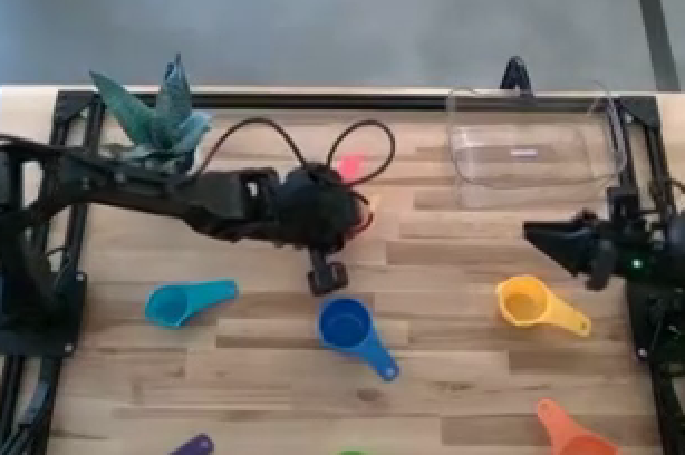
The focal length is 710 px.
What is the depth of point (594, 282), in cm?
80.2
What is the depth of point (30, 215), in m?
0.693
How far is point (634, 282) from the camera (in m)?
0.862
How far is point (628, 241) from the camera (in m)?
0.847
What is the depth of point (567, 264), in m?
0.857
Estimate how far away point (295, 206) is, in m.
0.848
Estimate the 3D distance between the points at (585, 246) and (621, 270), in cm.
6.8
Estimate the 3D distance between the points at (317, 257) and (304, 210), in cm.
13.0
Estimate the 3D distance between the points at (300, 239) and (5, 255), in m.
0.349
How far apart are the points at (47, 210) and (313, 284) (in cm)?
36.7
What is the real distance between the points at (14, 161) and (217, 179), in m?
0.215
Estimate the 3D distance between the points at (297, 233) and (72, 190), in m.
0.303
